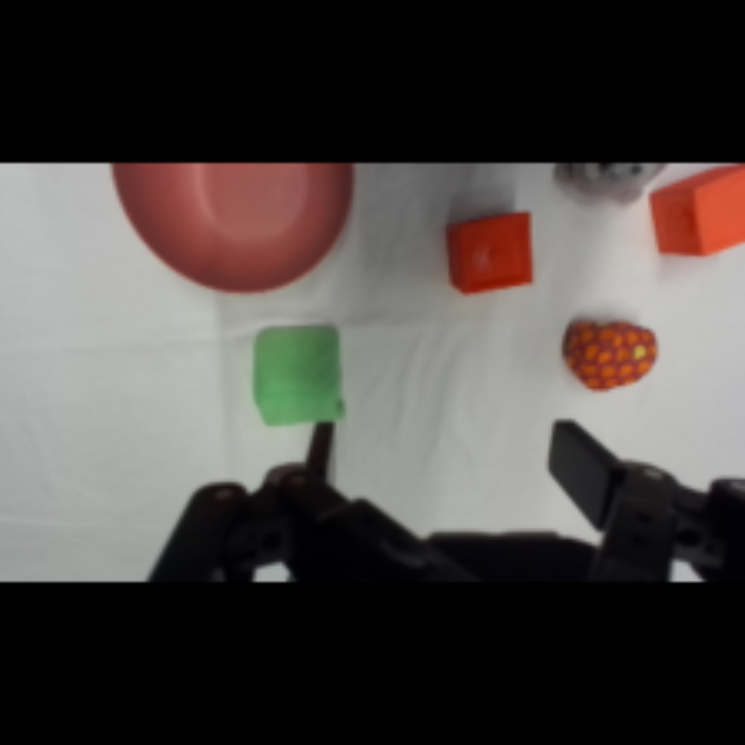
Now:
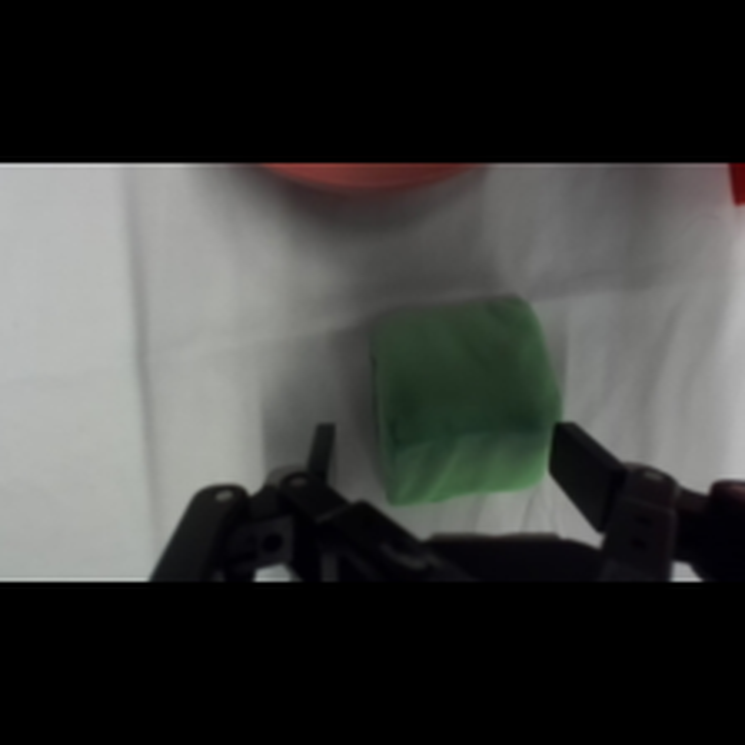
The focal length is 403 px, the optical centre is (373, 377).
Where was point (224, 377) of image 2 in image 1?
[180, 354]
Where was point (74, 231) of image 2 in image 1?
[94, 272]
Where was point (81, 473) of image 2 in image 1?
[105, 398]
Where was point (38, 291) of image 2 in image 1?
[76, 302]
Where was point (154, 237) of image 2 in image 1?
[139, 278]
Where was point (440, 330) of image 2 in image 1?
[286, 344]
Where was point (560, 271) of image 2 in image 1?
[358, 312]
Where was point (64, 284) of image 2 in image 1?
[90, 300]
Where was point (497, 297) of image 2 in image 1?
[324, 324]
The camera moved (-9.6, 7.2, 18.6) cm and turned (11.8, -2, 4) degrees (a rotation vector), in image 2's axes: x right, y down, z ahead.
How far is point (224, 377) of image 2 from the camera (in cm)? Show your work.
In image 1: (180, 354)
Lens distortion: small
With the camera's turn undone = (180, 354) rotated by (-11.8, 2, -4) degrees = (196, 450)
Parallax in y = 450 − 377 = 73 px
Pixels from centre = 450 − 377 = 73 px
Depth = (focal length × move down − pixels from centre × move ahead) / parallax = (403 × 7.2 − 73 × 18.6) / 73 = (2901.6 − 1357.8) / 73 = 1543.8 / 73 = 21.1 cm
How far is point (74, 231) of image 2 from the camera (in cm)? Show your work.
In image 1: (94, 272)
Lens distortion: small
With the camera's turn undone = (94, 272) rotated by (-11.8, 2, -4) degrees = (118, 377)
Parallax in y = 377 − 231 = 146 px
Pixels from centre = 377 − 377 = 0 px
Depth = (focal length × move down − pixels from centre × move ahead) / parallax = (403 × 7.2 − 0 × 18.6) / 146 = (2901.6 − 0) / 146 = 2901.6 / 146 = 19.9 cm
